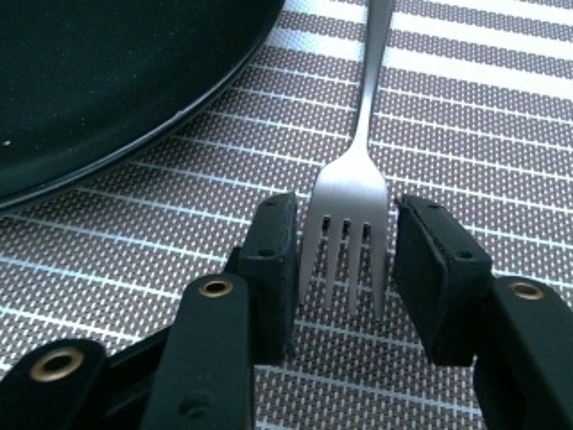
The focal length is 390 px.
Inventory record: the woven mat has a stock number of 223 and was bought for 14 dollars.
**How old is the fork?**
The photo doesn't show how old the fork is, so I can't tell.

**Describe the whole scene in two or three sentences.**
A metal fork lies on a woven, striped surface, with its tines pointing toward the camera between two dark gripper fingers. Part of a dark, round-edged dish or pan is visible in the upper left corner.

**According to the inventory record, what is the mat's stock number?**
The mat's stock number is 223.

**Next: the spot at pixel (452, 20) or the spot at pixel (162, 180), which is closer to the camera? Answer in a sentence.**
The spot at pixel (162, 180) is closest.

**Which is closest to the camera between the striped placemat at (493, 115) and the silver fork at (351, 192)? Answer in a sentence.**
The nearer one is the silver fork.

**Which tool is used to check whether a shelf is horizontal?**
A spirit level

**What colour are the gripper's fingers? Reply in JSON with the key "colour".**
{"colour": "black"}

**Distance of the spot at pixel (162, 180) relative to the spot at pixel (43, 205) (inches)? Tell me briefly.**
Just about 1.4 inches.

